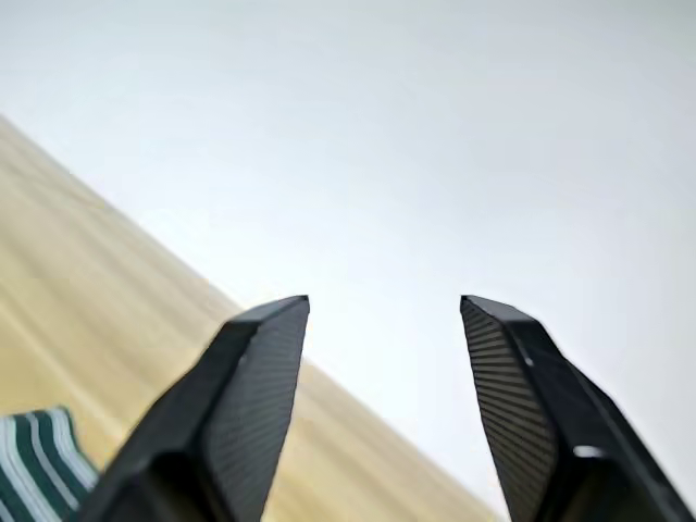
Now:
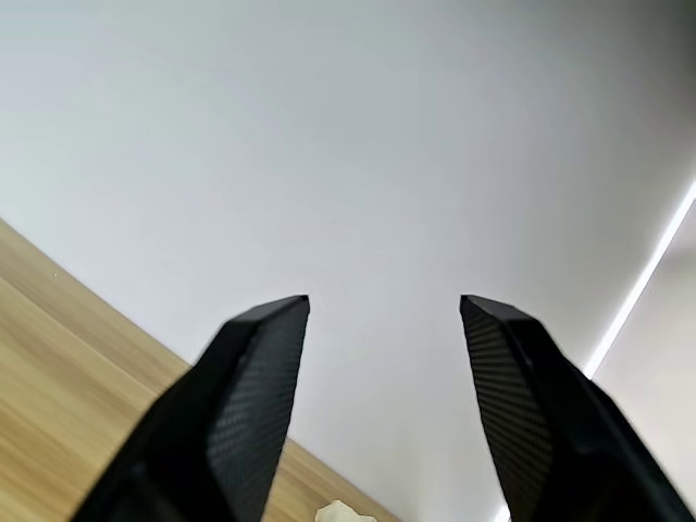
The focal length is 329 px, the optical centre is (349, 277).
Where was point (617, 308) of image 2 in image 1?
out of view
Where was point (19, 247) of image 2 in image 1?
hidden
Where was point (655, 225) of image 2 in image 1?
out of view
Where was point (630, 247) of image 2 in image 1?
out of view
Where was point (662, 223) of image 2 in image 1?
out of view
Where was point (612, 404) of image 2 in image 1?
on the gripper
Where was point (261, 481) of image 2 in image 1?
on the gripper
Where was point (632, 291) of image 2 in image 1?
out of view
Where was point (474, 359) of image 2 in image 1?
on the gripper
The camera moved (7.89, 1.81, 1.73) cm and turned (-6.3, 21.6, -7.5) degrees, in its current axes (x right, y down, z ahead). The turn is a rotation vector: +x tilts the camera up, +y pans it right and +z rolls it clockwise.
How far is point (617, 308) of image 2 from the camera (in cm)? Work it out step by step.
Match in image 1: out of view, so can't triangulate
Depth by eye: about 83.5 cm
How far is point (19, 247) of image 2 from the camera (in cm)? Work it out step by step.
Match in image 1: hidden, so can't triangulate
Depth by eye: about 47.4 cm
